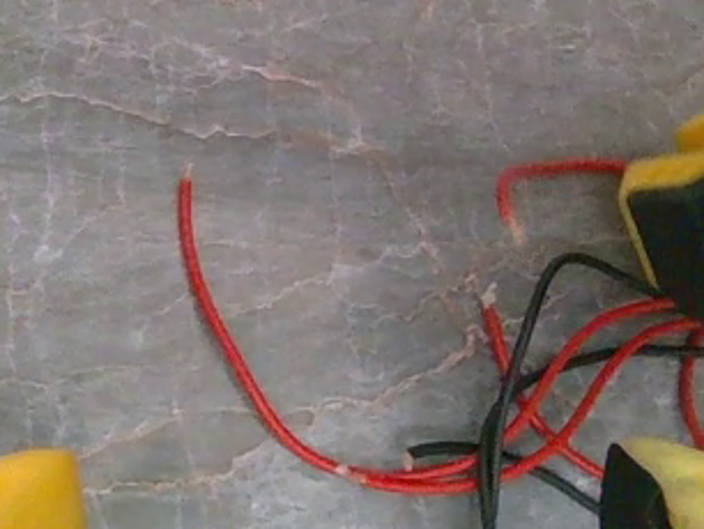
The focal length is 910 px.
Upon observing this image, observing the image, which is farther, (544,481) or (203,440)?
(544,481)

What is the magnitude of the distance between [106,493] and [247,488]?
0.036 m

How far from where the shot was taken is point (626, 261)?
29.5cm

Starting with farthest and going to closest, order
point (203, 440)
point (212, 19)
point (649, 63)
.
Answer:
1. point (649, 63)
2. point (212, 19)
3. point (203, 440)

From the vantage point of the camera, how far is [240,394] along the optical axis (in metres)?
0.247

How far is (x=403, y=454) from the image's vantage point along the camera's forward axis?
0.259 meters

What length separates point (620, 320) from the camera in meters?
0.290

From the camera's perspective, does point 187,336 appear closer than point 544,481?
Yes

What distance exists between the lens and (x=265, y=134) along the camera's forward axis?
26.2cm

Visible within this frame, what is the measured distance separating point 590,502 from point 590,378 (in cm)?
3.6

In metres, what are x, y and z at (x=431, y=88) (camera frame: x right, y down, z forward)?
(0.025, -0.056, 0.283)

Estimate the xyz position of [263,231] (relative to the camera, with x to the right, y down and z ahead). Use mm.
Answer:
(-25, -10, 257)

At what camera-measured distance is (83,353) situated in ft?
0.771

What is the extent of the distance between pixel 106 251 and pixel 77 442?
4.9cm

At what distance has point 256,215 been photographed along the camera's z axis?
10.10 inches

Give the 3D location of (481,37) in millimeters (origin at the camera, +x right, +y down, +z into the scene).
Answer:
(43, -75, 292)

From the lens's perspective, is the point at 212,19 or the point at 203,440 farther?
the point at 212,19

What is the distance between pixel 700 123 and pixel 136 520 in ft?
0.667

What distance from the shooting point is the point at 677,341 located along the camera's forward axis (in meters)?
0.296

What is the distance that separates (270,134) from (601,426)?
133 millimetres

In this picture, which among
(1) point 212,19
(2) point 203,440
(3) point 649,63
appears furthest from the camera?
(3) point 649,63

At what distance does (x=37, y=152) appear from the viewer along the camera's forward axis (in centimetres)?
23.9

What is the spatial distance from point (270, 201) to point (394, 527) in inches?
3.76
